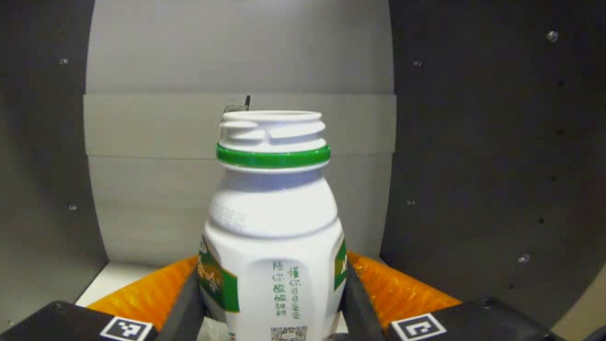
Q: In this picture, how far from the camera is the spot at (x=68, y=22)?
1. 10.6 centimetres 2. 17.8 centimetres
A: 2. 17.8 centimetres
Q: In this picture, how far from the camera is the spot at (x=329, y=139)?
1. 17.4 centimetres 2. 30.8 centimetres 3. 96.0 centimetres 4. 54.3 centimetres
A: 2. 30.8 centimetres
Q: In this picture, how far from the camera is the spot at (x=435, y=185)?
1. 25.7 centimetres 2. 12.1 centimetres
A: 1. 25.7 centimetres
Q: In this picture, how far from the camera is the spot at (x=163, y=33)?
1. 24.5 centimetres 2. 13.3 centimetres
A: 1. 24.5 centimetres
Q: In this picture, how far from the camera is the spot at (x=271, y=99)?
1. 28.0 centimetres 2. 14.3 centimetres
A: 1. 28.0 centimetres
